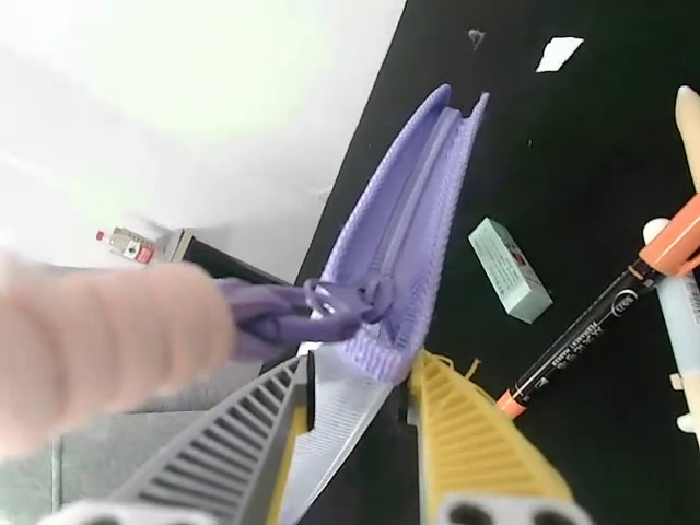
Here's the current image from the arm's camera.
**Question:** is the orange-capped marker at column 591, row 322 behind the spot at pixel column 453, row 416 depth-wise
A) No
B) Yes
**Answer:** B

**Question:** Let me know how far beyond the spot at pixel column 259, row 452 the spot at pixel column 643, row 83 sits along the viewing direction.
A) 31 cm
B) 59 cm
C) 8 cm
D) 16 cm
**Answer:** D

**Question:** closer to camera: the spot at pixel column 648, row 117 or the spot at pixel column 429, row 438?
A) the spot at pixel column 648, row 117
B) the spot at pixel column 429, row 438
**Answer:** B

